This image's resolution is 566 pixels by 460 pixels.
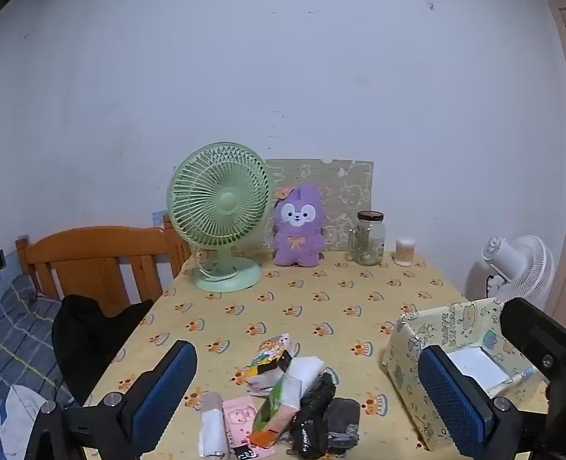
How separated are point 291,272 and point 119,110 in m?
0.762

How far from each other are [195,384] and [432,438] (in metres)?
0.310

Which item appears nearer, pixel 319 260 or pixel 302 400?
pixel 302 400

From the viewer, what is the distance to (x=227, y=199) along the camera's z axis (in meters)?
0.491

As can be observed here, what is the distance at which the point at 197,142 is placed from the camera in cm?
73.2

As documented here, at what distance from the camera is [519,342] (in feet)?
0.213

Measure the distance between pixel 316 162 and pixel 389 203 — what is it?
25.4 centimetres

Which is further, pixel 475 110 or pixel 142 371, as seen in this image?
pixel 475 110

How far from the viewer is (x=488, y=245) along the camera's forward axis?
0.685 metres

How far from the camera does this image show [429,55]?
632 millimetres

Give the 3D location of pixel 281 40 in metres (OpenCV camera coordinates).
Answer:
(-0.017, -0.564, 0.647)

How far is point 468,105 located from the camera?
26.26 inches

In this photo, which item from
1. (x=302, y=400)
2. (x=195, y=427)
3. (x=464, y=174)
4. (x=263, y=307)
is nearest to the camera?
(x=302, y=400)

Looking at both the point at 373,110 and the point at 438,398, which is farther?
the point at 373,110

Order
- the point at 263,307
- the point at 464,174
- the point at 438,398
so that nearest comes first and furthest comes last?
the point at 438,398
the point at 263,307
the point at 464,174

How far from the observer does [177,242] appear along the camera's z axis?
776 mm

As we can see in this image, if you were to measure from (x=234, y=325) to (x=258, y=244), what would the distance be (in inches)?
14.79

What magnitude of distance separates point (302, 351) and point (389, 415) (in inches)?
6.75

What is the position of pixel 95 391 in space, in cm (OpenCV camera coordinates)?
(-29.3, 22.4, 27.3)

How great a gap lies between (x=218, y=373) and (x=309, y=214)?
468mm

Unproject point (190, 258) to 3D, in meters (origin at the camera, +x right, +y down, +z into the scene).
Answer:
(-0.284, 0.082, 0.785)

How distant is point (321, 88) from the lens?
0.688 m

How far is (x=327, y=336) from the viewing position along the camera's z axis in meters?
0.415
